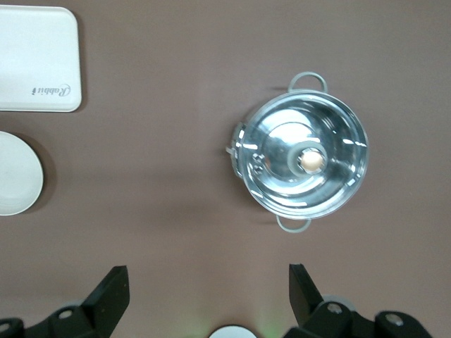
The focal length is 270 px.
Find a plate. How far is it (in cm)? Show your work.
Location: (21, 168)
Edge pixels: (21, 140), (21, 212)
Size in the image = 212 − 140 = 72 px
Real size ≈ 17.1 cm
Distance from the camera = focal length × real size / size in the image = 270 × 17.1 / 72 = 64.1 cm
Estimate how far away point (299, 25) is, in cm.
59.4
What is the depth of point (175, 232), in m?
0.674
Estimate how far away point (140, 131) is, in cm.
63.2
